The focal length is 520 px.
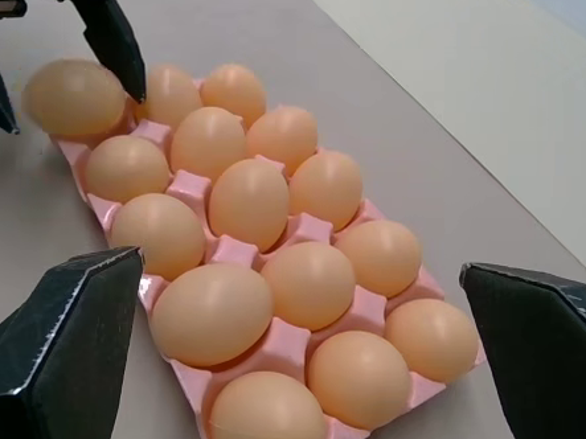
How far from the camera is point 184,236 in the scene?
22.5cm

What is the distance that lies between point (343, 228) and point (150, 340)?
11.2 cm

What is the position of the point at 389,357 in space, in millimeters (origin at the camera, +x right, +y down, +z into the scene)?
(38, 55, 209)

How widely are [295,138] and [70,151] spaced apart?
119mm

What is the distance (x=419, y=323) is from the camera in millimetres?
233

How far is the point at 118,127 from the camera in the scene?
0.276 meters

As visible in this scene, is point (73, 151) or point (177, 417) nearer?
point (177, 417)

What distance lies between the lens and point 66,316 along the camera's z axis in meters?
0.065

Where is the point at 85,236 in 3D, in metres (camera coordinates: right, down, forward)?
(-0.108, 0.009, 0.266)

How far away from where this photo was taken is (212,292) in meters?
0.201

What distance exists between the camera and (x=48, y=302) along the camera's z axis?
67 millimetres

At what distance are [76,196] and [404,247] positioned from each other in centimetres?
17.7

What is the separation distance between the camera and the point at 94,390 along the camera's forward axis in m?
0.072

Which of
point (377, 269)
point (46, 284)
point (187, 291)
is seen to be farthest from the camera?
point (377, 269)

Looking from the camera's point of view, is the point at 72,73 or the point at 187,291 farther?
the point at 72,73

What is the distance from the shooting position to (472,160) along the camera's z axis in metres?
0.406

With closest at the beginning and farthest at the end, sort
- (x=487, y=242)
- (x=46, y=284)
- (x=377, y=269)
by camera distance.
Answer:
(x=46, y=284)
(x=377, y=269)
(x=487, y=242)

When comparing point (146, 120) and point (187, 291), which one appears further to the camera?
point (146, 120)

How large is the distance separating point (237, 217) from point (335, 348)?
0.075 metres

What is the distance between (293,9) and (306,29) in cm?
3.5

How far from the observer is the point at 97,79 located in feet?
0.838

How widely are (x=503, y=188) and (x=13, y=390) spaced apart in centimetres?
38.5

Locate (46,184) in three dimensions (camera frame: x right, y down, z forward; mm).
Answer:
(-136, -19, 282)
